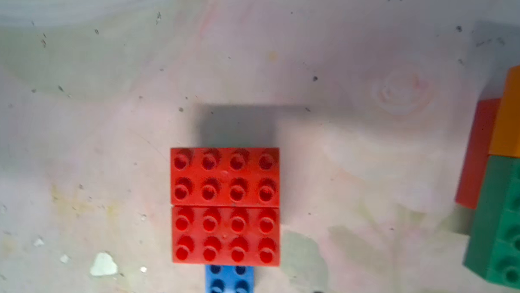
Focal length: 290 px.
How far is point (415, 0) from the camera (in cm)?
19.1
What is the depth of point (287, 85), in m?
0.201
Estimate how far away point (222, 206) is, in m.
0.169
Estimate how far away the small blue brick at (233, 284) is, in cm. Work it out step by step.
Actual span ~ 3.0 cm
Edges: (205, 284), (253, 285)
Span in the image = sqrt((253 - 205)**2 + (285 - 284)**2) = 48 px
Depth = focal length * actual span / span in the image = 290 * 3.0 / 48 = 18.1 cm
